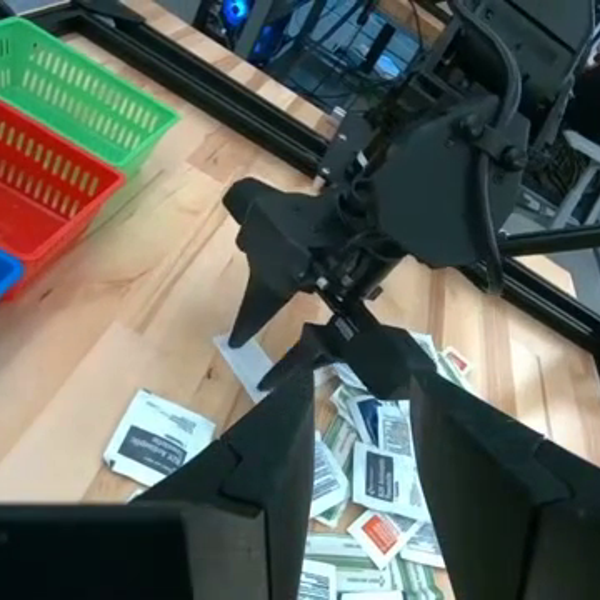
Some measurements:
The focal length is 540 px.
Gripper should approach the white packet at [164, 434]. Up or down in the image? Down
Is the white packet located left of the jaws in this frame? Yes
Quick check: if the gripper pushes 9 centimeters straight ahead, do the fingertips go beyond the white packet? No
